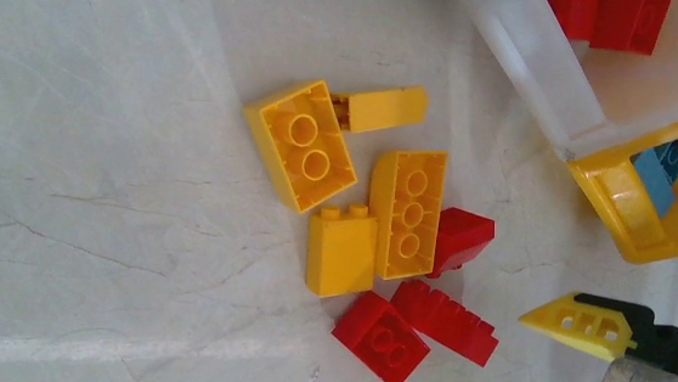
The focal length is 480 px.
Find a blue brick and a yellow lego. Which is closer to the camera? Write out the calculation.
Blue brick: at (653, 175), depth ≈ 30.5 cm
Yellow lego: at (293, 124), depth ≈ 19.9 cm
Compare the depths: 19.9 < 30.5
Closer to the camera: yellow lego
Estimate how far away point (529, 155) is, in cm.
29.5
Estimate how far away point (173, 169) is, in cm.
19.9
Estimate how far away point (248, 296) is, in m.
0.232
